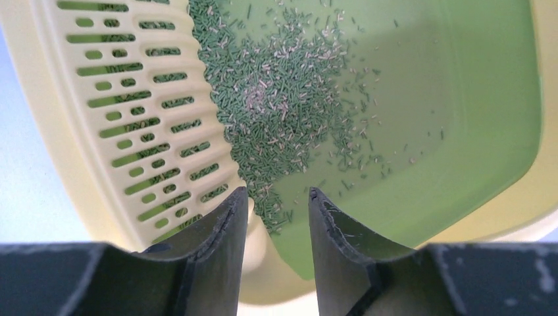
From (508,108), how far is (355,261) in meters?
0.312

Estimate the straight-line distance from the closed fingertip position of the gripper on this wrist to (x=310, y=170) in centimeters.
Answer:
10.7

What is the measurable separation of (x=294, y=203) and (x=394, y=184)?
11.4 centimetres

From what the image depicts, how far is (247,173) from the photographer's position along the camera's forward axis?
227 millimetres

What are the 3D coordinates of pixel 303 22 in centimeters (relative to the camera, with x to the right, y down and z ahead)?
(2.0, -11.8, 24.2)

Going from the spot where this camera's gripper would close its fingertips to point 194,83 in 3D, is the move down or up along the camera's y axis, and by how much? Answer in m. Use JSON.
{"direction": "up", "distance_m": 0.054}

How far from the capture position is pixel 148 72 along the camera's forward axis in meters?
0.122

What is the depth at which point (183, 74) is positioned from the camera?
135 millimetres

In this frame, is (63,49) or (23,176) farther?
(23,176)

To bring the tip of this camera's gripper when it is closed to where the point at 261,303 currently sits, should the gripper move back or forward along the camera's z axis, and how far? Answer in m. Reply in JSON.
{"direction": "back", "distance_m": 0.021}

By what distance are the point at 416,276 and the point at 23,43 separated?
15.0 centimetres

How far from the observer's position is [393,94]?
284 mm

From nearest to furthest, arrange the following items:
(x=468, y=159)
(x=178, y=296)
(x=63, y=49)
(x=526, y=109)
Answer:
(x=178, y=296), (x=63, y=49), (x=526, y=109), (x=468, y=159)

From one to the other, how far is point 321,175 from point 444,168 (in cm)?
14.2

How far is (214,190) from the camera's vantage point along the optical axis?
0.141 metres

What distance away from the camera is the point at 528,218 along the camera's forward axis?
20.0 cm

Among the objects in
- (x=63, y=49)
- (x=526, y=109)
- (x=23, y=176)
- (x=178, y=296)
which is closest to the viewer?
(x=178, y=296)

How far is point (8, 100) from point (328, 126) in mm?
227

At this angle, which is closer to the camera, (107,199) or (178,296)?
(178,296)

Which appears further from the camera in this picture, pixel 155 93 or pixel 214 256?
pixel 155 93

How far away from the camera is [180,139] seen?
0.129 meters

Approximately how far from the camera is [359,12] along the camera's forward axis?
0.865 feet

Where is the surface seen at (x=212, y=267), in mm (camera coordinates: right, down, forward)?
(-17, 27, 71)

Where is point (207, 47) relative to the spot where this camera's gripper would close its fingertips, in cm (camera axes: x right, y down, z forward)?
(-5.2, -10.1, 5.9)

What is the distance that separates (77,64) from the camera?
0.111 m

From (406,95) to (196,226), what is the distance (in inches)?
10.51

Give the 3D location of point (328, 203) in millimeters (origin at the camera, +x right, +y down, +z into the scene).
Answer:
(20, 18, 117)
